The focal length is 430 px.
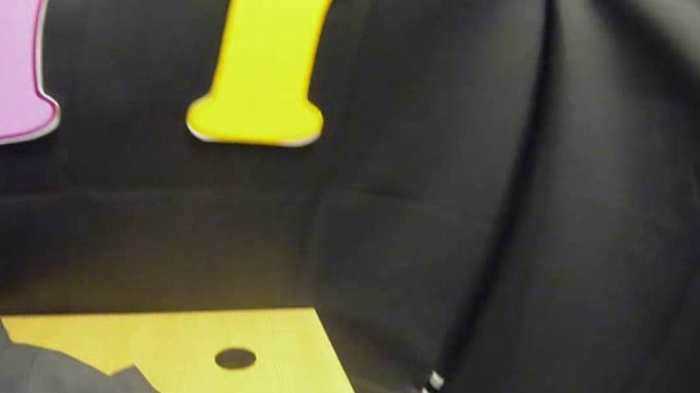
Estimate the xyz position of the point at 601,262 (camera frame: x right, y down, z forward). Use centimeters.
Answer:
(34.0, 7.4, 48.4)

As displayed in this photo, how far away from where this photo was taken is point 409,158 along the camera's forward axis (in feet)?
1.94

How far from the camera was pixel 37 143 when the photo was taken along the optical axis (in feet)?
1.35

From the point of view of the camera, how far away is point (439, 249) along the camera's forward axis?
631mm

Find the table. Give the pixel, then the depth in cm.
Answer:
(269, 331), 56.1 cm

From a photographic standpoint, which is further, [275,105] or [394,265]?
[394,265]

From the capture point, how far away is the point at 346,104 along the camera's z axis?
0.54 metres

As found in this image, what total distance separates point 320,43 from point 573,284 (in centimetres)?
47.9

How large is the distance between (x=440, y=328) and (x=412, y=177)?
0.29m

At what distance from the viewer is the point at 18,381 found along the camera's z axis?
0.34 metres

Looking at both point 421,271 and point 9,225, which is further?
point 421,271

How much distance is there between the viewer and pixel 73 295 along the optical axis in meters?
0.51

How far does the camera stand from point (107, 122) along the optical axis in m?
0.44

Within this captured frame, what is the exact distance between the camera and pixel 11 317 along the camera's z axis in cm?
47.5

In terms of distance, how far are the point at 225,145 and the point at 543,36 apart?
0.52 meters

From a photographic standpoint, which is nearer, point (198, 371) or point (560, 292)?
point (198, 371)

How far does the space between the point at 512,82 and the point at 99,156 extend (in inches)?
22.82

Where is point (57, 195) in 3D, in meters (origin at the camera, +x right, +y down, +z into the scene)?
(-0.371, -0.028, 0.448)
